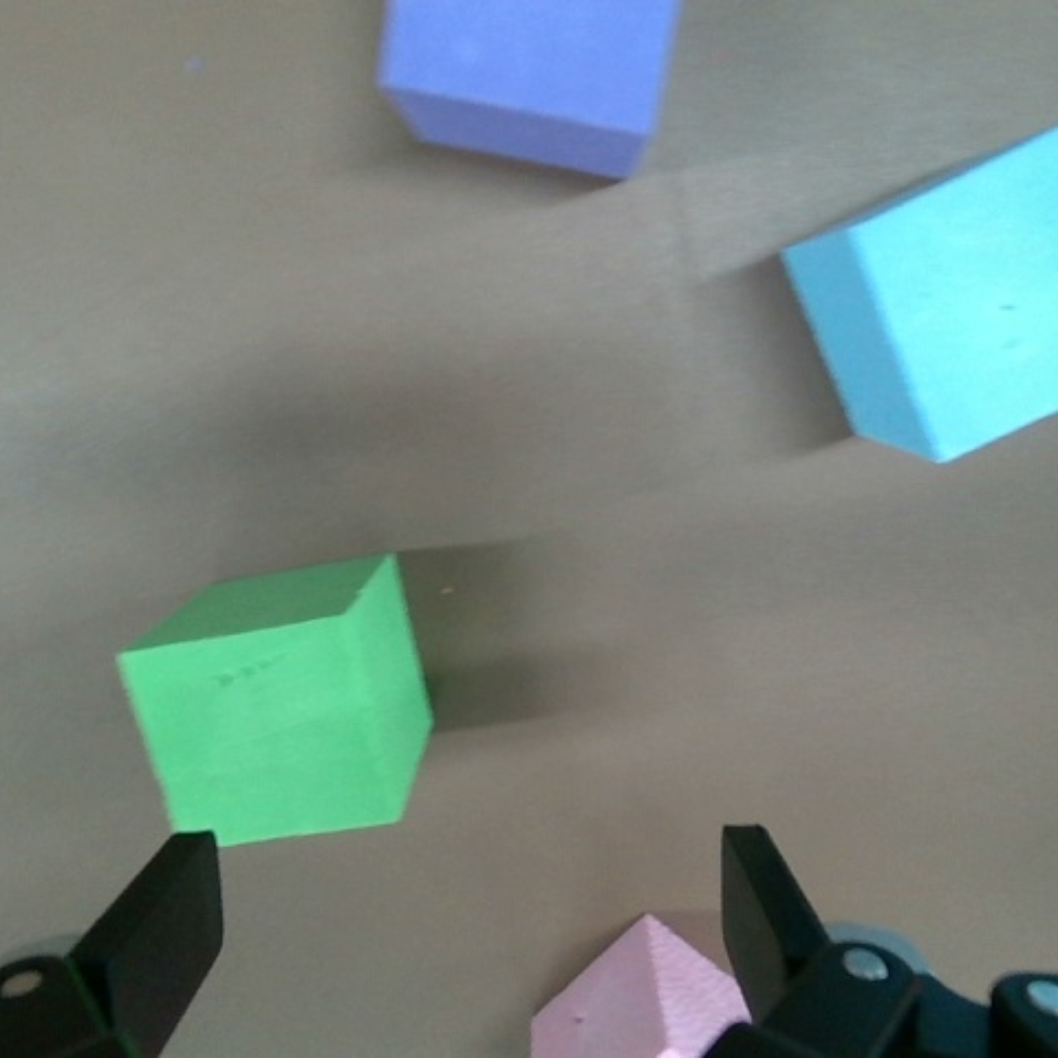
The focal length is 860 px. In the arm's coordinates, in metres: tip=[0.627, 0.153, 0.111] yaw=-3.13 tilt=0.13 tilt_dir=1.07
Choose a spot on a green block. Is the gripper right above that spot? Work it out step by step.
Green block: pixel (281, 704)
Going straight down, the gripper lands at: (512, 637)
Gap right in the image ≈ -0.058 m
Gap up in the image ≈ 0.001 m
Image right, in the arm's axes = (cos(yaw), sin(yaw)) = (cos(-3.13), sin(-3.13)) = (-1.000, -0.012)
Image up, in the arm's axes = (-sin(yaw), cos(yaw)) = (0.012, -1.000)
Move = gap right · image right + gap up · image up = -0.058 · (-1.000, -0.012) + 0.001 · (0.012, -1.000) = (0.058, 0.000) m
Goal = tip + move = (0.627, 0.153) + (0.058, 0.000) = (0.685, 0.153) m
Distance to move = √(0.058² + 0.000²) = 0.058 m
Lined up (within 0.02 m)? 0.058 ≥ 0.02, so no
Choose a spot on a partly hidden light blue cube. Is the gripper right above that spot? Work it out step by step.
Partly hidden light blue cube: pixel (990, 298)
Going straight down, the gripper lands at: (512, 637)
Gap right in the image ≈ 0.114 m
Gap up in the image ≈ 0.103 m
Image right, in the arm's axes = (cos(yaw), sin(yaw)) = (cos(-3.13), sin(-3.13)) = (-1.000, -0.012)
Image up, in the arm's axes = (-sin(yaw), cos(yaw)) = (0.012, -1.000)
Move = gap right · image right + gap up · image up = 0.114 · (-1.000, -0.012) + 0.103 · (0.012, -1.000) = (-0.113, -0.104) m
Goal = tip + move = (0.627, 0.153) + (-0.113, -0.104) = (0.514, 0.049) m
Distance to move = √((-0.113)² + (-0.104)²) = 0.154 m
Lined up (within 0.02 m)? 0.154 ≥ 0.02, so no
